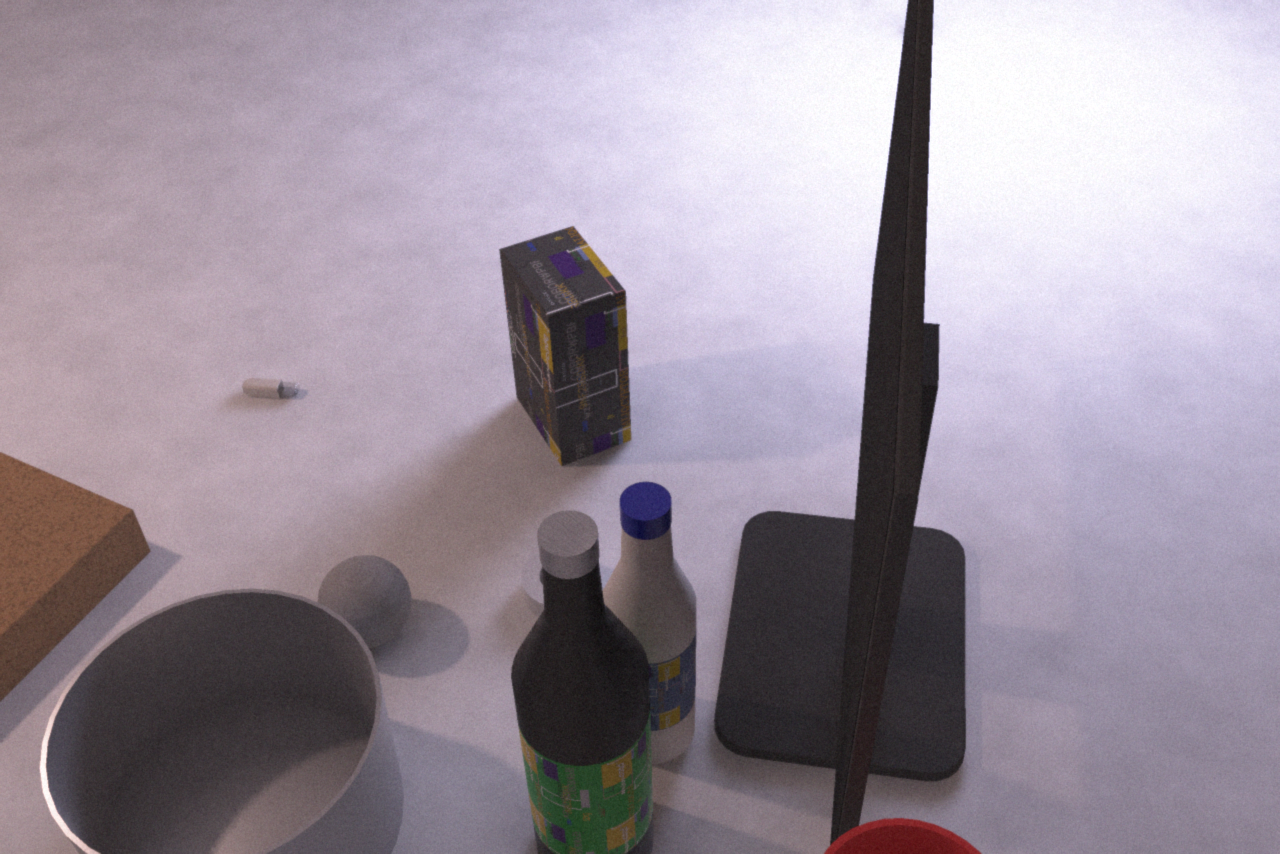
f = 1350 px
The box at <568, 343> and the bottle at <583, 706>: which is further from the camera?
The more distant is the box.
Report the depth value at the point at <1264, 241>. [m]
1.307m or so.
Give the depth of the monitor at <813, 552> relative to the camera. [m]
Looks like 1.028m.
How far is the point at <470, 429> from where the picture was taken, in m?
It's 1.146m away.
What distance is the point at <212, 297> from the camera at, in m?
1.281m from the camera.
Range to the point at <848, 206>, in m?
I'd say 1.363m.
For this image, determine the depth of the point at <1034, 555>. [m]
The point at <1034, 555> sits about 1.034m away.
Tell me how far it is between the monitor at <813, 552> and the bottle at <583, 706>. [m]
Looks like 0.360m.
